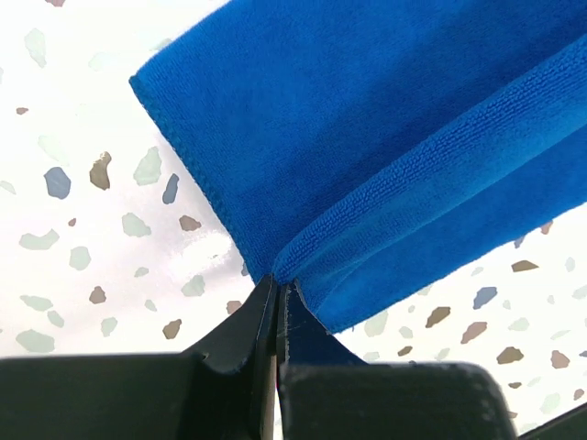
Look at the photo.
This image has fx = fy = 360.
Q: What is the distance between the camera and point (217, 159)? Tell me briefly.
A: Along the camera's viewing axis, point (217, 159) is 6.1 inches out.
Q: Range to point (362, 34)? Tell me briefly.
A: From the lens, point (362, 34) is about 5.8 inches away.
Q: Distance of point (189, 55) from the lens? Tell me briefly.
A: The camera sees point (189, 55) at a depth of 5.8 inches.
